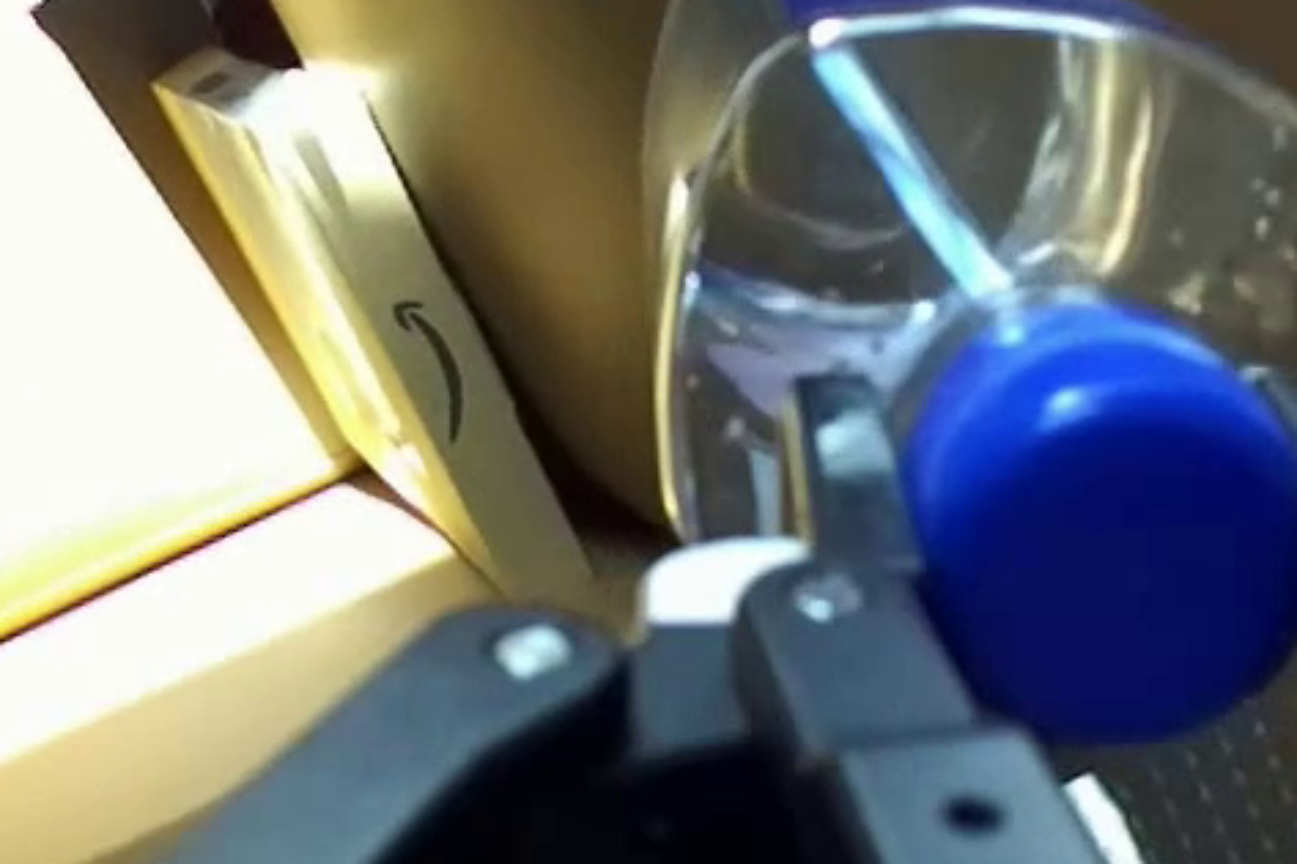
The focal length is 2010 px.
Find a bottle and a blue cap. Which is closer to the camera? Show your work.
Bottle: pixel (983, 185), depth ≈ 18.2 cm
Blue cap: pixel (1114, 495), depth ≈ 14.6 cm
Comparison: 14.6 < 18.2
Closer: blue cap
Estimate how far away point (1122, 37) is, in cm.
18.7
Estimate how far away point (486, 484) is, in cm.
59.1
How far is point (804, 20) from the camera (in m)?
0.192
